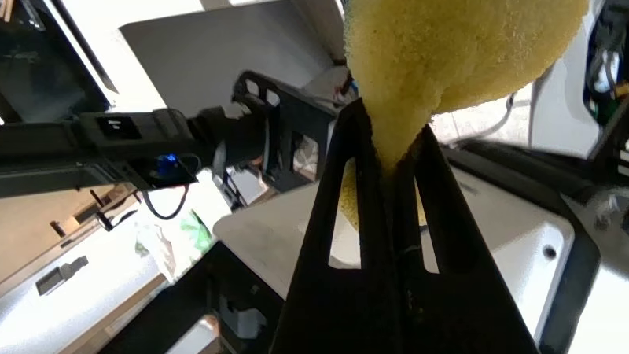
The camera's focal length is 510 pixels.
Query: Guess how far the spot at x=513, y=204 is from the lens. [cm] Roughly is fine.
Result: 44 cm
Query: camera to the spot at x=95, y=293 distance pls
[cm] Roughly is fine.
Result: 309 cm
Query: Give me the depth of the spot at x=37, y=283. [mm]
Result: 2964 mm
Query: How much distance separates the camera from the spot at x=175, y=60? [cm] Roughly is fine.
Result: 124 cm
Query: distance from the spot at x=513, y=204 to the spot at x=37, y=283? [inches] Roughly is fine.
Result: 123 in
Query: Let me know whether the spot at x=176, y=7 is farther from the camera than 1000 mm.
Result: No
